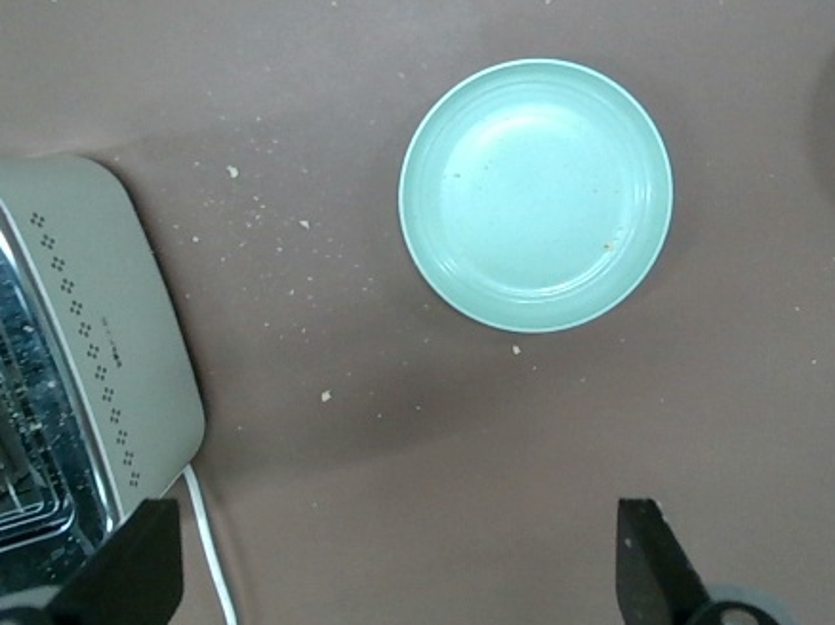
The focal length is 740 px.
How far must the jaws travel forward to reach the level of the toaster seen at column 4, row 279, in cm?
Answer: 21.1
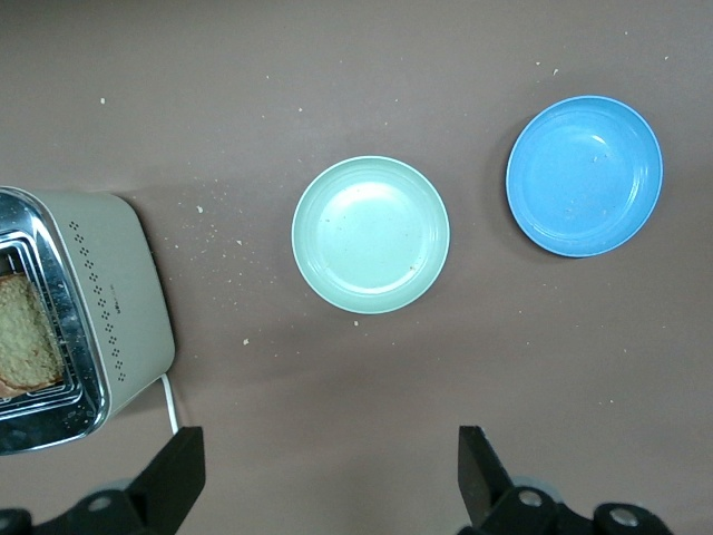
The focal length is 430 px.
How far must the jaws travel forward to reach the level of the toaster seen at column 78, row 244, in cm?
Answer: 25.5
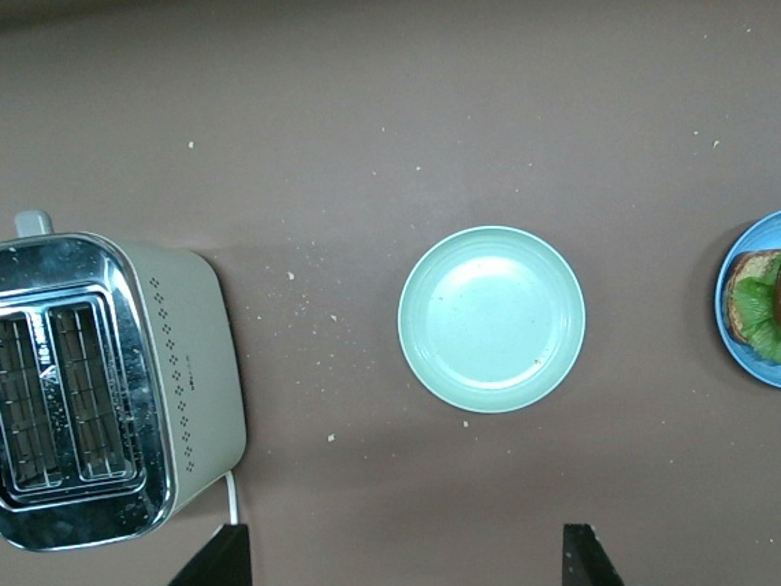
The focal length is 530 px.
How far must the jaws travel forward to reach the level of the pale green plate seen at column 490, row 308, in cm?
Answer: 41.8
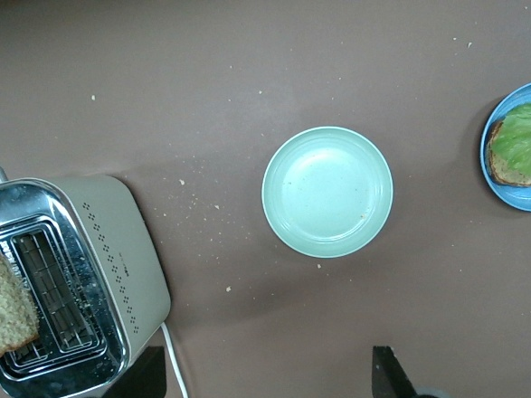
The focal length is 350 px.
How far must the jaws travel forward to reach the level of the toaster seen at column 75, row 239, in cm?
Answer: 20.7
